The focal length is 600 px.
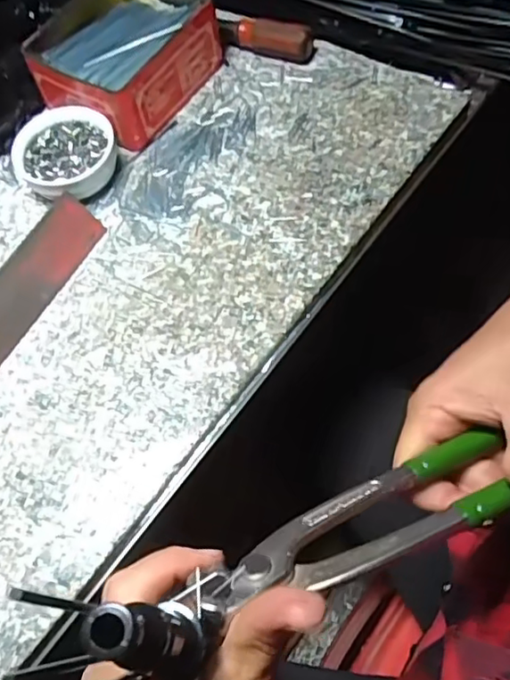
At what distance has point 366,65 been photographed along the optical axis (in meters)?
0.508

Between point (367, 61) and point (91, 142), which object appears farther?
point (367, 61)

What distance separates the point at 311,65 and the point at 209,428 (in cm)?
31.4

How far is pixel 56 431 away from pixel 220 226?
0.180 metres

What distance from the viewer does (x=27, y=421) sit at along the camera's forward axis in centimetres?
36.6

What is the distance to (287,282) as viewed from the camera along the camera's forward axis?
40.4cm

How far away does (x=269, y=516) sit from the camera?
0.561 m

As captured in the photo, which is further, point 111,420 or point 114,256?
point 114,256

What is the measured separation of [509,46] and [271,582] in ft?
1.435

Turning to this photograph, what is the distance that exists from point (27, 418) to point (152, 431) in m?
0.081

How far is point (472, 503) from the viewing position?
0.215 metres

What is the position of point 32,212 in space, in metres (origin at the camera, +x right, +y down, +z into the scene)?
(-0.163, -0.089, 0.462)

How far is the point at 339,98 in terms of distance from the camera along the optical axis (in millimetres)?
491

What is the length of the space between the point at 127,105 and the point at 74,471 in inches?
10.39

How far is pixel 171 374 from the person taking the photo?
374 mm

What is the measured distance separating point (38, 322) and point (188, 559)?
248 millimetres

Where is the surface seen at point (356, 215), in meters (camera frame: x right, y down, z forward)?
(0.068, -0.081, 0.427)

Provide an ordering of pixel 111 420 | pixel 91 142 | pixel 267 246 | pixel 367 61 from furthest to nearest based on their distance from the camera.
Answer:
1. pixel 367 61
2. pixel 91 142
3. pixel 267 246
4. pixel 111 420

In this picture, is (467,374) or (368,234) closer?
(467,374)

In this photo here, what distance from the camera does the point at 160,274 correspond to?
417 millimetres

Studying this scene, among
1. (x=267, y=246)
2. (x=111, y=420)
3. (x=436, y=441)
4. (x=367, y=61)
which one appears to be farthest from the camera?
(x=367, y=61)

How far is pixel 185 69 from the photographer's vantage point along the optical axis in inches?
19.40

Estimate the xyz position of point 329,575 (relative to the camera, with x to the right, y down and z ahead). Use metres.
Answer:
(0.027, 0.083, 0.201)
